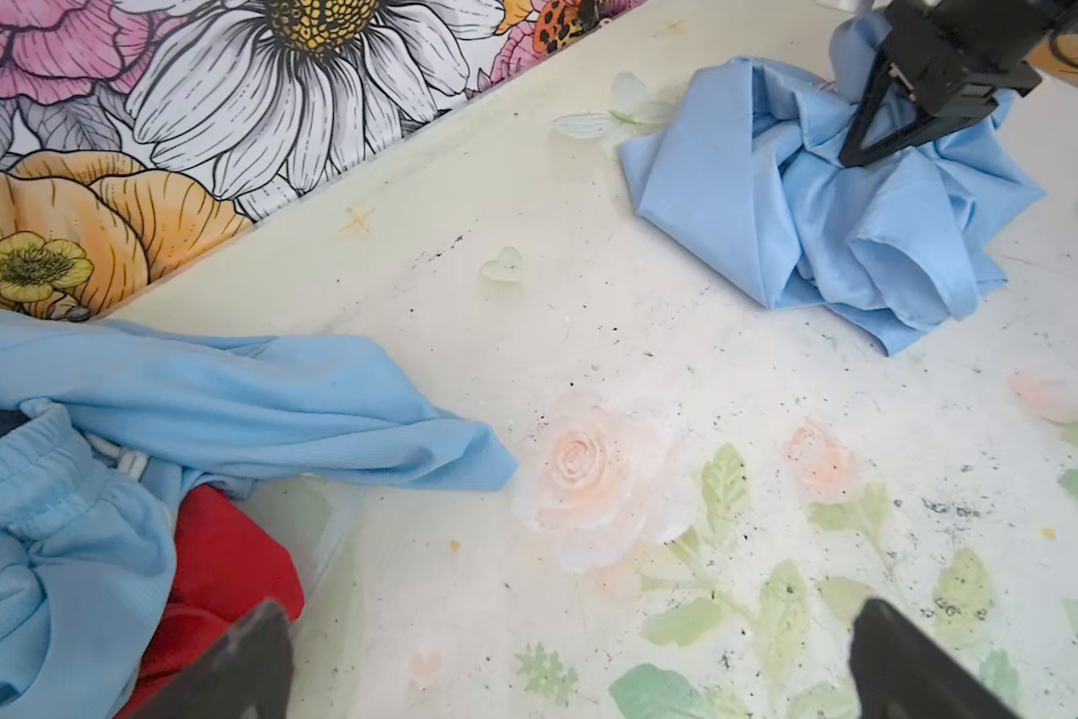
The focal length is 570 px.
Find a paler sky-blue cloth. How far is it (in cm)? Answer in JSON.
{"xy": [862, 243], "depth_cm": 37.0}
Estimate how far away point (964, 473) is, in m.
0.350
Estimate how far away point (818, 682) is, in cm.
29.8
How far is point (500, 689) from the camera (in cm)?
30.2
